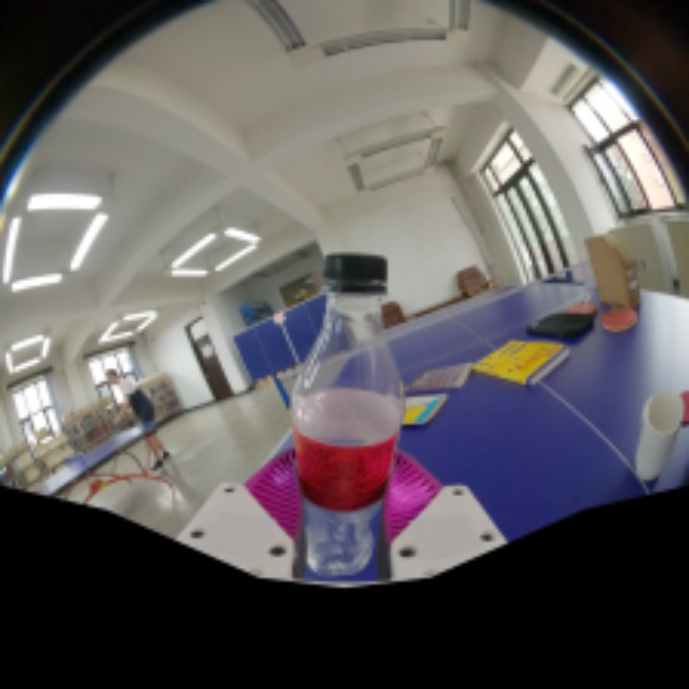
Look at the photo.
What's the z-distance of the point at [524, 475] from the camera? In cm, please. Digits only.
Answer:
29.0
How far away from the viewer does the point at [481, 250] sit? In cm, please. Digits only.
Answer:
573.6
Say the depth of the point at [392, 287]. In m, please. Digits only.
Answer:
6.291
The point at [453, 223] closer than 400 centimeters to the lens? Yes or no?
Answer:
No.
